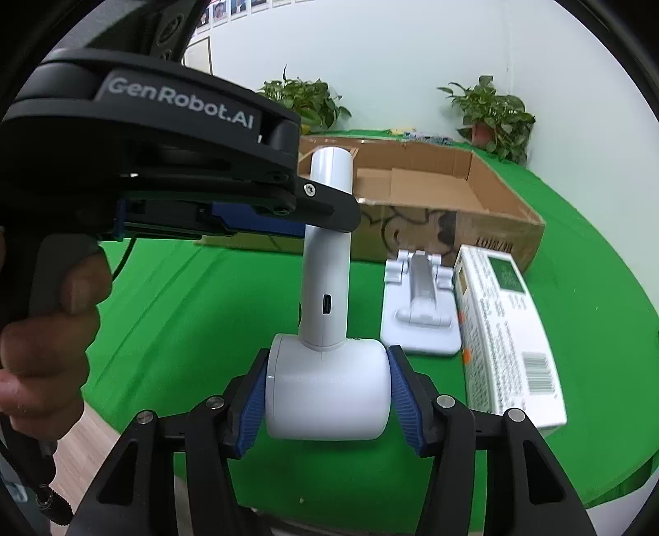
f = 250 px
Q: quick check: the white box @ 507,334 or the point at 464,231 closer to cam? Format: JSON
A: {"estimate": "white box @ 507,334"}
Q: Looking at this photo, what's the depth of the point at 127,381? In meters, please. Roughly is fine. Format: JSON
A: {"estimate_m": 0.16}
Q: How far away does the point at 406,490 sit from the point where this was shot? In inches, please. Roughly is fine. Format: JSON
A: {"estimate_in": 4}
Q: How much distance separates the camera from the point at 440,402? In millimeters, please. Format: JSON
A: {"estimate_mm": 74}
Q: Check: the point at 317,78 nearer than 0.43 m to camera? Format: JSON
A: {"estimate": false}
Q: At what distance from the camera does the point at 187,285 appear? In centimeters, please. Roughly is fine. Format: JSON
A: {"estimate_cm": 25}
